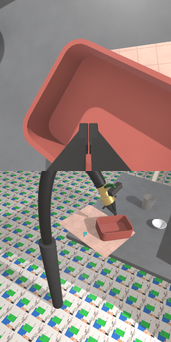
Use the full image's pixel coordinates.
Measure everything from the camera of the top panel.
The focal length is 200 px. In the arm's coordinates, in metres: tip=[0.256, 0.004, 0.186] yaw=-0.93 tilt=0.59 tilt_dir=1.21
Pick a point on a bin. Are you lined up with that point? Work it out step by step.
Bin: at (122, 111)
Spot straight below the gripper: (117, 124)
Gap right in the image ≈ 0.008 m
Gap up in the image ≈ 0.017 m
Image right, in the arm's axes = (cos(yaw), sin(yaw)) = (cos(-0.93), sin(-0.93)) = (0.598, -0.802)
Image up, in the arm's axes = (-sin(yaw), cos(yaw)) = (0.802, 0.598)
Move = gap right × image right + gap up × image up = 0.008 × (0.598, -0.802) + 0.017 × (0.802, 0.598) = (0.018, 0.004) m
Goal = tip + move = (0.256, 0.004) + (0.018, 0.004) = (0.274, 0.008) m
Distance to move = √(0.018² + 0.004²) = 0.018 m
Lined up (within 0.02 m)? 0.018 < 0.02, so yes
